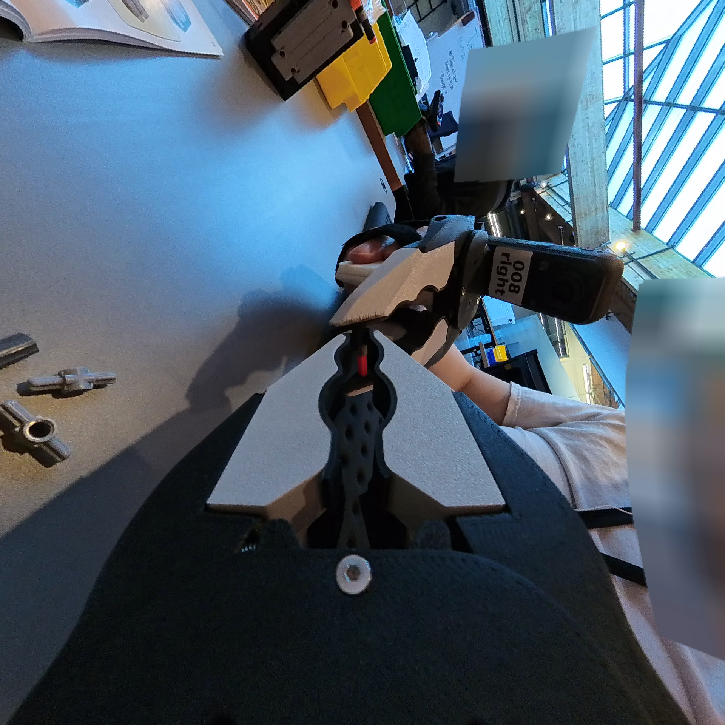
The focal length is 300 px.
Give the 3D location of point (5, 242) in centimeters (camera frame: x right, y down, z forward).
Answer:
(-12.1, -4.1, 10.3)

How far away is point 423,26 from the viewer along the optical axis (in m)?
4.78

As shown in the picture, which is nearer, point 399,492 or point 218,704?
point 218,704

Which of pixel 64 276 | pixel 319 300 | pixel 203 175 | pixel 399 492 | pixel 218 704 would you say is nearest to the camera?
pixel 218 704

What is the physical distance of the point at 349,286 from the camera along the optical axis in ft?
0.80

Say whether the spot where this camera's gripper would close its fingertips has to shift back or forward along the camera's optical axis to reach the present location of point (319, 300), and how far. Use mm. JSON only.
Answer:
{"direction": "forward", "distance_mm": 131}

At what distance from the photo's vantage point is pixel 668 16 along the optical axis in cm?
450.6

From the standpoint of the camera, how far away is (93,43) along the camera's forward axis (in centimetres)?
15.5

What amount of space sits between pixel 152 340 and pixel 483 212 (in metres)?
1.20

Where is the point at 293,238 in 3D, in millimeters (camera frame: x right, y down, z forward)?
(-62, -113, 277)

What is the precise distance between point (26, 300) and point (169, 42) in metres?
0.21

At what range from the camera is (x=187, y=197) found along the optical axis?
18.0 cm

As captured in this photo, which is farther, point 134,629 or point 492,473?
point 492,473

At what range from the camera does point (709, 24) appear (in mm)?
4300

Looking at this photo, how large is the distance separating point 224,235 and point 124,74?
90 mm

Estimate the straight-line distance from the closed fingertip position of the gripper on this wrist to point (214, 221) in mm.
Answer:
127

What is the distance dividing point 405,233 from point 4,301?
17.6cm

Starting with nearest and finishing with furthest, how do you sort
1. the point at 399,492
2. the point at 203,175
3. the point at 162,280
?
the point at 399,492, the point at 162,280, the point at 203,175

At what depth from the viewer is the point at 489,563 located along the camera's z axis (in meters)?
0.05

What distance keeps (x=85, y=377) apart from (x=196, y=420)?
4.8 centimetres

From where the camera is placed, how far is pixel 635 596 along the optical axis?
258mm

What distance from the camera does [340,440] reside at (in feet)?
0.68

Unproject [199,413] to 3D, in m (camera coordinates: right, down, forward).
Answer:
(-0.079, 0.025, 0.147)

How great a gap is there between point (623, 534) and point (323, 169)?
521 millimetres

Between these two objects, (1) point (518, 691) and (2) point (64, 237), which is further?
(2) point (64, 237)

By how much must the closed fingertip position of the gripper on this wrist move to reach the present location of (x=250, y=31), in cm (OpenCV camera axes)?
(-11.1, -31.5, 15.0)

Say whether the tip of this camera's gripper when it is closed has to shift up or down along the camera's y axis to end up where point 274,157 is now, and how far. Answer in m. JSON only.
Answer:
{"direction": "up", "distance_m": 0.180}
